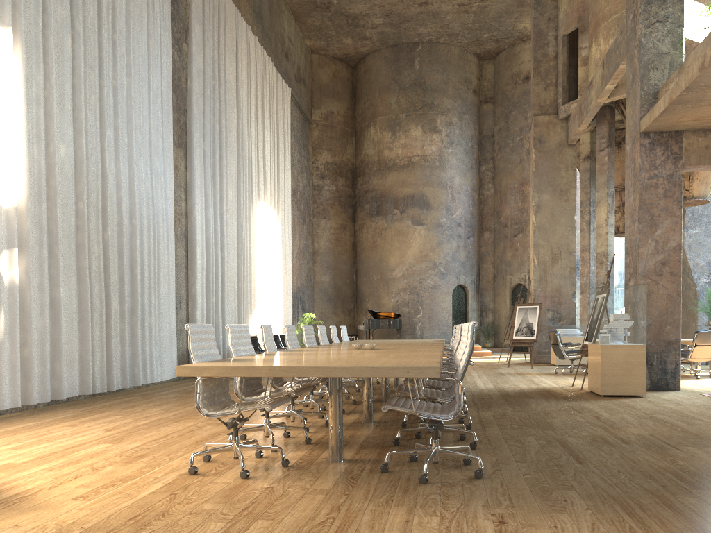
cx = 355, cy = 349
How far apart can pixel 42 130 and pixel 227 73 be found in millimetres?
7509

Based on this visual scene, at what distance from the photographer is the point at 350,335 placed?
72.4ft

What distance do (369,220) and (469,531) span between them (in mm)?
21706

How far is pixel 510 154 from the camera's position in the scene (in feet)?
76.1

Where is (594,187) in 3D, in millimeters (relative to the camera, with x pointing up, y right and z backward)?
(4462, 6588, -16806)

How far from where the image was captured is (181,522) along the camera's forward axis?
3116 mm

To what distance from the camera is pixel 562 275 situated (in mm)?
15970

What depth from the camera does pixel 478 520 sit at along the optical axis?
3110 millimetres

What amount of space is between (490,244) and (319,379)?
19822 millimetres

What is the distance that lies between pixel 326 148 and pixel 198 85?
1186cm

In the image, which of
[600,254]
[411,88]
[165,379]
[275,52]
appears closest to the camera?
[165,379]

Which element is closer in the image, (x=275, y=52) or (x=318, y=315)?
(x=275, y=52)

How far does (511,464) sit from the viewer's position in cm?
435

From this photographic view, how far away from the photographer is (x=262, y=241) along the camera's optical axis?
16.7 meters

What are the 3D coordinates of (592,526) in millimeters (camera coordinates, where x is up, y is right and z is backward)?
(-873, 1166, -2999)

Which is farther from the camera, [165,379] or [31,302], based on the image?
[165,379]

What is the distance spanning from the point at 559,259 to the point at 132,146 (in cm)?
1093

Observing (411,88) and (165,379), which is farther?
(411,88)

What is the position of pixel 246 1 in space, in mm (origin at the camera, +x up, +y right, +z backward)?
(9029, -2842, -15859)

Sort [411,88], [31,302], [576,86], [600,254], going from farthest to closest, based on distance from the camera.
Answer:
[411,88], [576,86], [600,254], [31,302]

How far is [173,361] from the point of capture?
1124 centimetres

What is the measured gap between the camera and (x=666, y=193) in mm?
9045

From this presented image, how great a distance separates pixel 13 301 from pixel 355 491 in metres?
5.37
